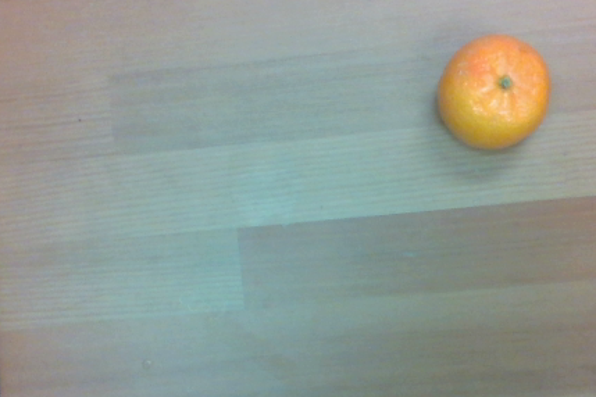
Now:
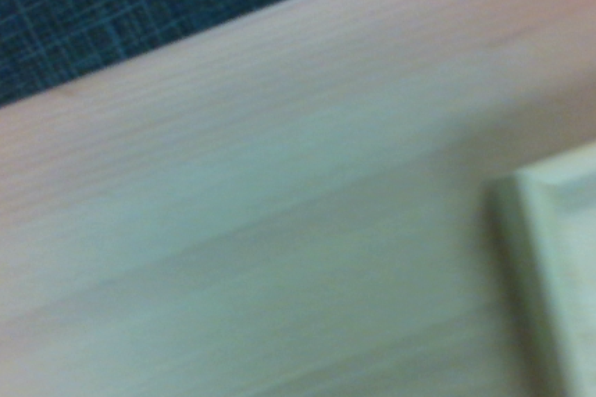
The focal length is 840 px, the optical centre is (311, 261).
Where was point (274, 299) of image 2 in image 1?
out of view
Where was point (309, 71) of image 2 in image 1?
out of view
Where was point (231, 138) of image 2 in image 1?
out of view
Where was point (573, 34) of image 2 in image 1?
out of view
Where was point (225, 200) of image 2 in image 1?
out of view
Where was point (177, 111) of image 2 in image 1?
out of view
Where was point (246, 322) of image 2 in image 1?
out of view
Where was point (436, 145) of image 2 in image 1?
out of view
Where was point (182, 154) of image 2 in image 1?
out of view
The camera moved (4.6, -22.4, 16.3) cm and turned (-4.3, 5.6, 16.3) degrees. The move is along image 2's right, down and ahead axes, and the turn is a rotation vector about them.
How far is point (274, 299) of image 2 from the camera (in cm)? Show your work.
Match in image 1: out of view, so can't triangulate
Depth ≈ 28.4 cm
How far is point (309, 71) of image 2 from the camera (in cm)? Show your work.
Match in image 1: out of view, so can't triangulate
Depth ≈ 28.0 cm
